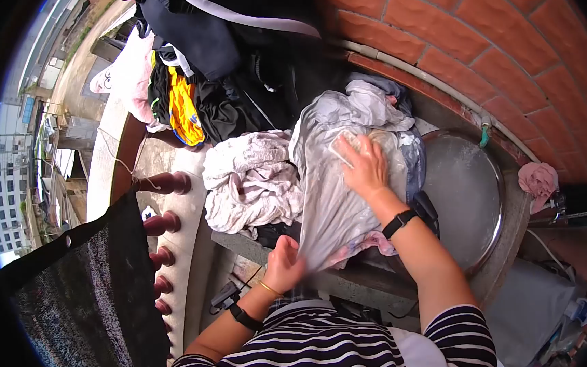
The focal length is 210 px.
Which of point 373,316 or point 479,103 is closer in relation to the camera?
point 479,103

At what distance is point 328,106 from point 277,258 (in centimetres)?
34.4

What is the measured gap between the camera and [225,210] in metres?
0.448

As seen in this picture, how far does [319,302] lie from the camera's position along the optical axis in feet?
1.541

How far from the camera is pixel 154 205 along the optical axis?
15.544 ft

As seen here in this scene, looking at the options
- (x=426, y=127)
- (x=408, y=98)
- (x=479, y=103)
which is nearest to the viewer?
(x=479, y=103)

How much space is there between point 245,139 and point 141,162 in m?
5.970

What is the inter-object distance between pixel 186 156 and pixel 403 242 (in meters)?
1.047

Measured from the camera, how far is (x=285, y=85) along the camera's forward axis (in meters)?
0.408

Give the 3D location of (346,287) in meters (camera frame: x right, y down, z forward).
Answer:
(0.119, 0.244, 0.435)

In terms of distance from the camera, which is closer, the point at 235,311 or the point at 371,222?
the point at 235,311

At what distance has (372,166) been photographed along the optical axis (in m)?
0.416

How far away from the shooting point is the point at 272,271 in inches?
15.57

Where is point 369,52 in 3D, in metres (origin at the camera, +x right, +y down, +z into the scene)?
(0.168, -0.306, 0.393)

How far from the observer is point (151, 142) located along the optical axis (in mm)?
4645

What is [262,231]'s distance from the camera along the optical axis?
476 millimetres

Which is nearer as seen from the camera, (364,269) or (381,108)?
(381,108)

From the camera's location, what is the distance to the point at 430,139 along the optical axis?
475 millimetres

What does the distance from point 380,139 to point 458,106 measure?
0.236 metres

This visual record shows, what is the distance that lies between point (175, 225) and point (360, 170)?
3.403ft

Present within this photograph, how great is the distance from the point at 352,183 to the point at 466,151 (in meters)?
0.361

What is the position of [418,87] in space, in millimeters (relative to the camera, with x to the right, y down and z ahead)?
(293, -232, 399)

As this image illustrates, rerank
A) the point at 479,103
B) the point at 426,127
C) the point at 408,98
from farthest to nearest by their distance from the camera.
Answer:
the point at 426,127
the point at 408,98
the point at 479,103
